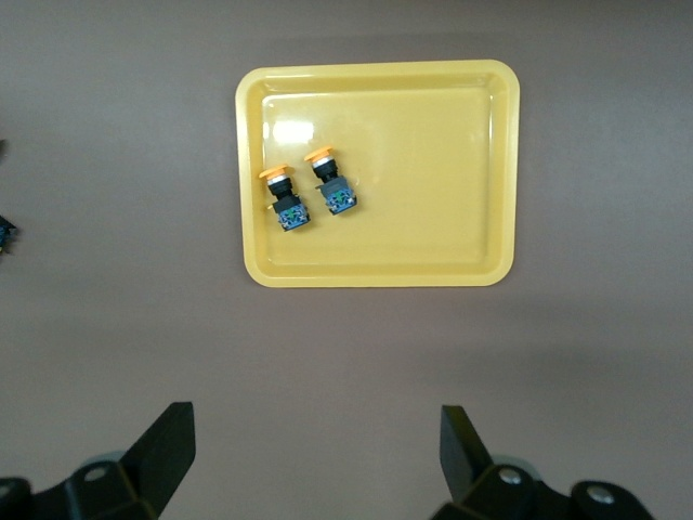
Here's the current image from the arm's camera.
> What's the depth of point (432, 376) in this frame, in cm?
Roughly 56.4 cm.
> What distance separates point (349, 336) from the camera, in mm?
I'd say 564 mm.
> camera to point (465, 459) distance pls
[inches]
4.6 in, roughly.
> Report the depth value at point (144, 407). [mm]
600 mm, roughly.
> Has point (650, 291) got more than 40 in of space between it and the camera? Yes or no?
no
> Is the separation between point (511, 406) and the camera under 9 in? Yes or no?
no
